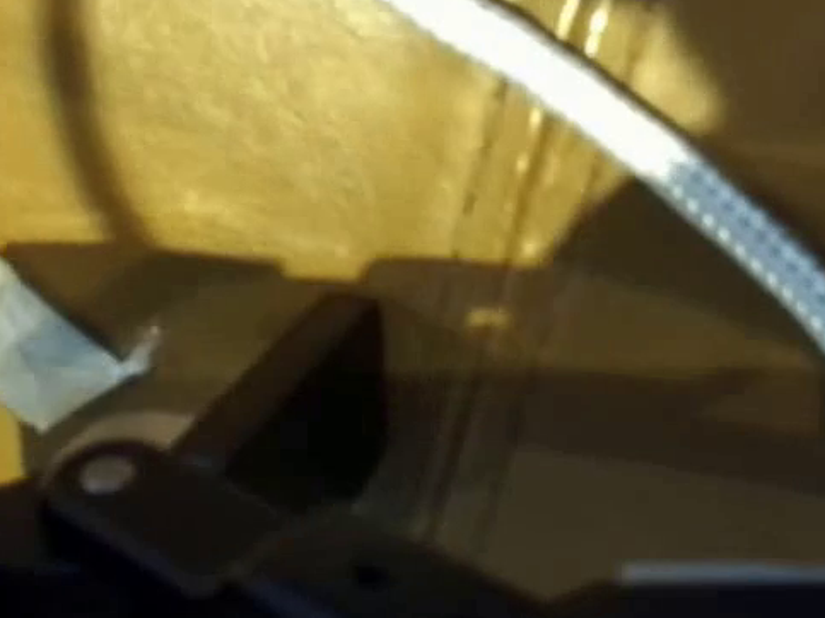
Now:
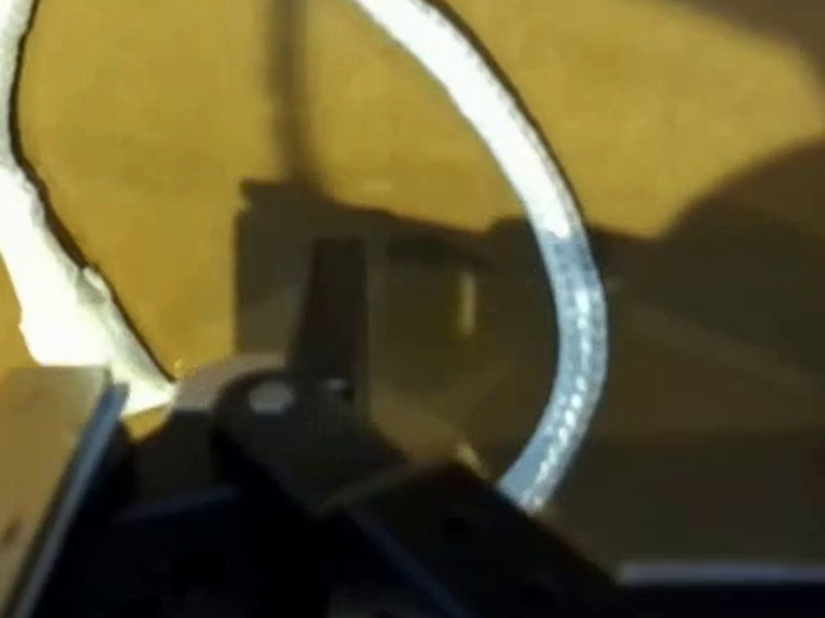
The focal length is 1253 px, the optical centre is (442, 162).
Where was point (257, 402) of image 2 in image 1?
on the gripper
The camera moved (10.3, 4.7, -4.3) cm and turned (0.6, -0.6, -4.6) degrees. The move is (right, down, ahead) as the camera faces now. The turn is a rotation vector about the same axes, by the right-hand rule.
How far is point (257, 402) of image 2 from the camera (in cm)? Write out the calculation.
Match in image 1: it moves with the camera, so can't triangulate
Depth by eye: about 11.6 cm
